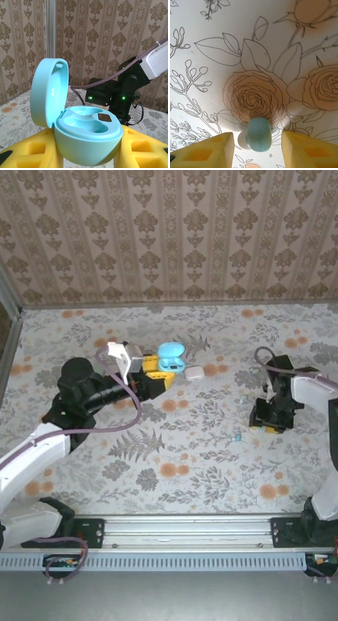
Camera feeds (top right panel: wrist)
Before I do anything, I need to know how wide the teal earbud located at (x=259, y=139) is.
1.5 cm
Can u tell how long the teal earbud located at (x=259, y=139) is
2.1 cm
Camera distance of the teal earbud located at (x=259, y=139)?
8.3 cm
